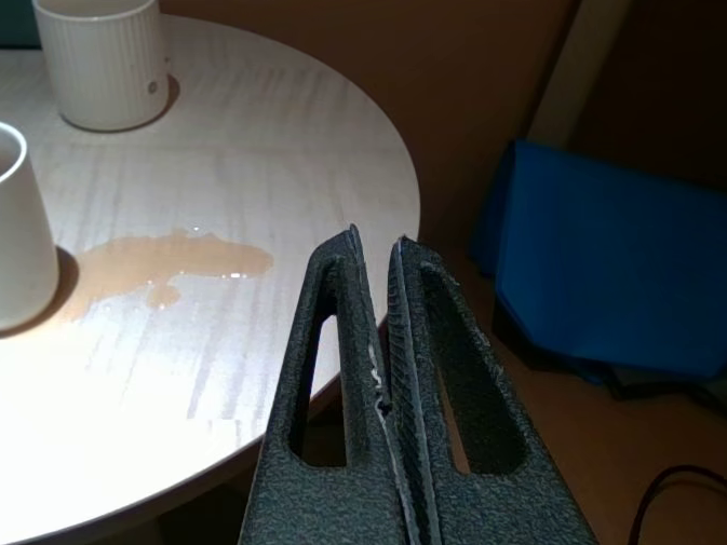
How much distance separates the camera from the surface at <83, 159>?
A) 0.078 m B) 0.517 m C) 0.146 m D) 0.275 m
B)
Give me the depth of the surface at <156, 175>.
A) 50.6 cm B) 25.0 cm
A)
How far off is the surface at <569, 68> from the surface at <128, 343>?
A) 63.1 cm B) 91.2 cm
A)
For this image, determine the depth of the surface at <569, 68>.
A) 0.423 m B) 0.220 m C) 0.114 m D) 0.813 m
D)
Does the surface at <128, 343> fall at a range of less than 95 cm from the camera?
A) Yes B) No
A)
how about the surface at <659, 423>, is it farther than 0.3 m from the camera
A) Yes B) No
A)
